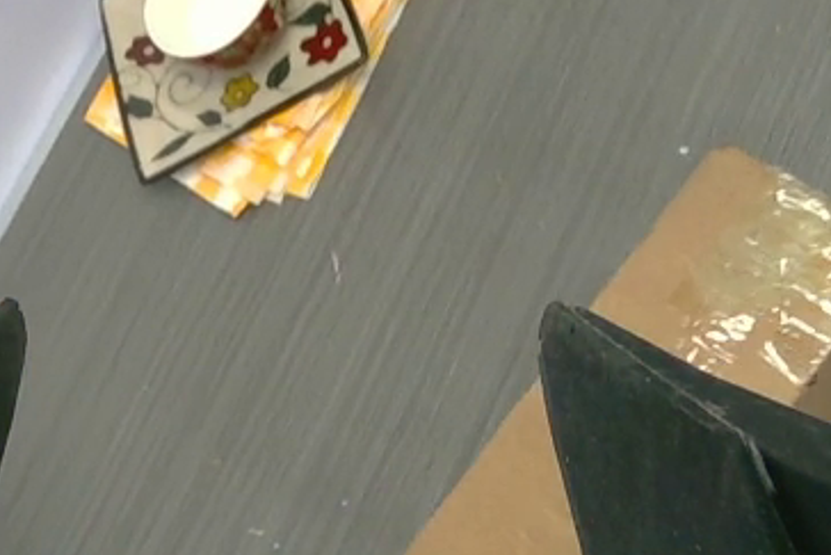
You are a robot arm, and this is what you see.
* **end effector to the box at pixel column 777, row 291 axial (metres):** 0.064
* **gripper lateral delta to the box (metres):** 0.143 to the right
